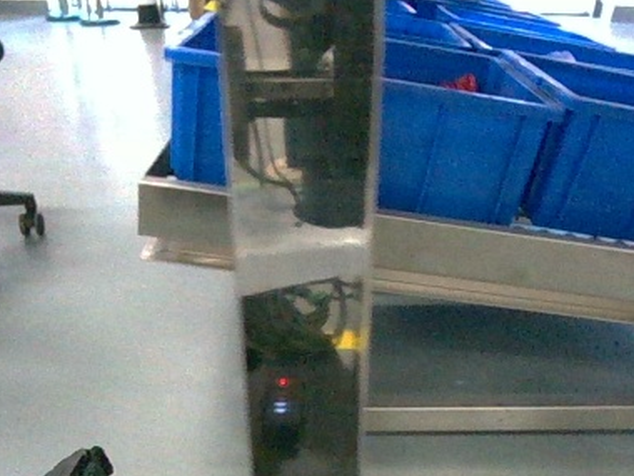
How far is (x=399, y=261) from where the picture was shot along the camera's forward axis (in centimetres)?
85.3

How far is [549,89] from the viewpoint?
881 mm

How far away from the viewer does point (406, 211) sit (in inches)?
34.60

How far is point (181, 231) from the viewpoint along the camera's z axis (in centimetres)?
83.6

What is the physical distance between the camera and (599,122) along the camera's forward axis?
0.833 metres

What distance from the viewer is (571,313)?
885mm

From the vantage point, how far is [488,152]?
0.844m

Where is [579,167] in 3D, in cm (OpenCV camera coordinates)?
(33.3, -8.7, 86.2)

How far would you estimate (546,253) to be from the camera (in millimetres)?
847

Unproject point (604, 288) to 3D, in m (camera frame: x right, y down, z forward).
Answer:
(0.376, 0.067, 0.870)

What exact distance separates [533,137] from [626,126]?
11.6 centimetres

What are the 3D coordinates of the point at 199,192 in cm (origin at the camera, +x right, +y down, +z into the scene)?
(-14.1, -5.2, 80.8)

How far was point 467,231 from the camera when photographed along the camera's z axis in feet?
2.731
